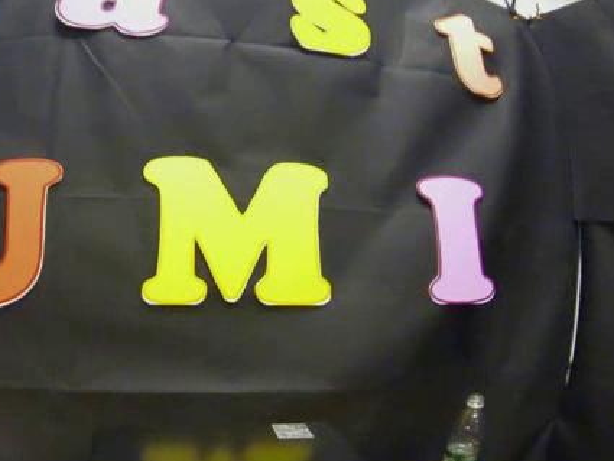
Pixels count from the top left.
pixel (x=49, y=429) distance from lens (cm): 60.7
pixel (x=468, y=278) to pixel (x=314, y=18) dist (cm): 67.0
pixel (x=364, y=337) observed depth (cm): 83.0
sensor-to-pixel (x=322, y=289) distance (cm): 81.7
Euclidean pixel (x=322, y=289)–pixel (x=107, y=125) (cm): 49.1
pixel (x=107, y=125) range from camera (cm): 71.4
